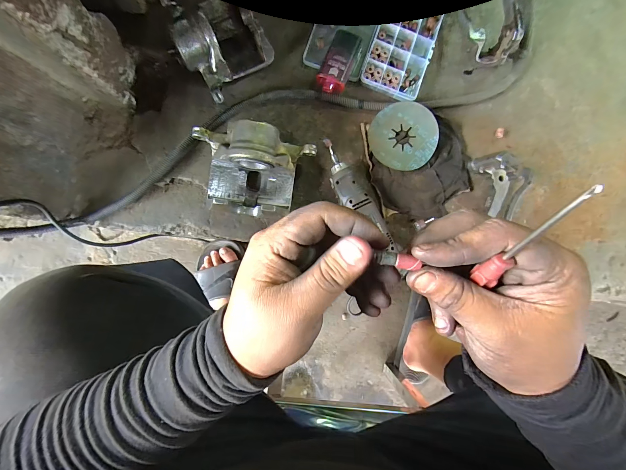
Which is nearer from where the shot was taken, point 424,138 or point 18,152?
point 18,152

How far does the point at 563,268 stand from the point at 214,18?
53.7 centimetres

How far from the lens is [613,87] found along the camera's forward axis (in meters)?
0.514

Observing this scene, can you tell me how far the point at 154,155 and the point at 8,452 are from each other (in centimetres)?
38.0

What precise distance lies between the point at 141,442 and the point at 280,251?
14.1 centimetres

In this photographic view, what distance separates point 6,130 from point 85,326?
273 mm

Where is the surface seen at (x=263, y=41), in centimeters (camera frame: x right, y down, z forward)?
(-7.2, -28.1, 41.0)

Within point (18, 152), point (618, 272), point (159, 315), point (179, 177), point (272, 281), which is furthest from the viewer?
point (618, 272)

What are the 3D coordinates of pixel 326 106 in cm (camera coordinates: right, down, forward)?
(2.2, -21.4, 46.9)

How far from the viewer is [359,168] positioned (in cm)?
47.0

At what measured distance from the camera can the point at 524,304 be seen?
0.457ft

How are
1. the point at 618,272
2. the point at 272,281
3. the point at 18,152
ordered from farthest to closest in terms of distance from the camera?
the point at 618,272, the point at 18,152, the point at 272,281

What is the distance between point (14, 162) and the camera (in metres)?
0.334

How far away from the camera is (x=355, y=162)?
47.0 cm

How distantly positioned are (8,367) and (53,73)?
35.4 cm

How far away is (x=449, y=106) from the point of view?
0.487m

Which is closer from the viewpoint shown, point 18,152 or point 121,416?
point 121,416

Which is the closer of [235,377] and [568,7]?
[235,377]

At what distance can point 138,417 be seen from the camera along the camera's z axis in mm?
163

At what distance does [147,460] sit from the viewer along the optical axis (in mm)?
169

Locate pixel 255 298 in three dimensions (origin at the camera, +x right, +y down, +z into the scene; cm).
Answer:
(-3.0, 3.3, 14.6)

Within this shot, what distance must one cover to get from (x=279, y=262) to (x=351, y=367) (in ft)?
2.083

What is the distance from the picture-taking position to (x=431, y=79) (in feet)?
1.587
